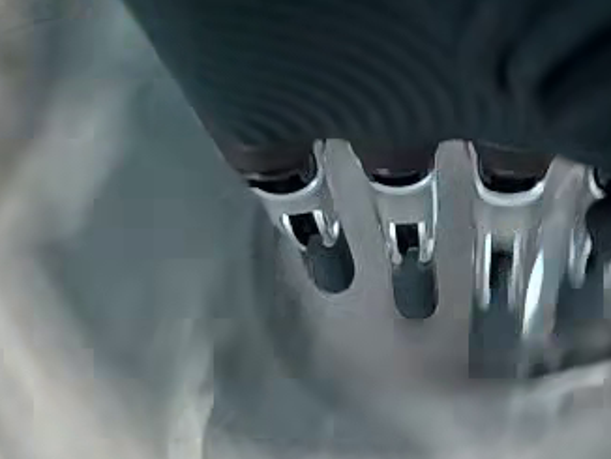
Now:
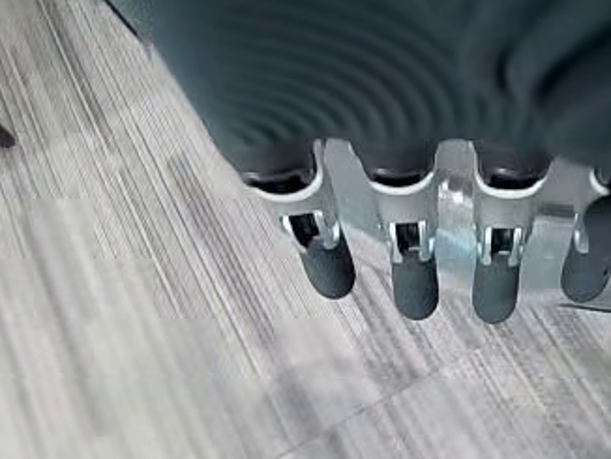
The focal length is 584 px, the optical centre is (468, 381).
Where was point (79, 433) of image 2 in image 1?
out of view
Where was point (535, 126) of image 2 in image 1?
on the gripper
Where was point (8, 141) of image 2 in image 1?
out of view
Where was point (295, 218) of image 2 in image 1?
on the gripper
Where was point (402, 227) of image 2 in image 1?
on the gripper
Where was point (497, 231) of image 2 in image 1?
on the gripper
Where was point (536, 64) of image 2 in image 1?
on the gripper
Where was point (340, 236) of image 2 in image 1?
on the gripper
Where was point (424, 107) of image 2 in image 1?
on the gripper
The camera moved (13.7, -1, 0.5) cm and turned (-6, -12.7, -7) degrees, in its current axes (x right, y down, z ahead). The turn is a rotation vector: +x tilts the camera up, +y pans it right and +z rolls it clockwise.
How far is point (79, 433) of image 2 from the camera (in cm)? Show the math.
Same point in image 1: out of view, so can't triangulate
Estimated depth ≈ 64.5 cm
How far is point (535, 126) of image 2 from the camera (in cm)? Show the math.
Same point in image 1: it moves with the camera, so can't triangulate
Estimated depth ≈ 7.2 cm
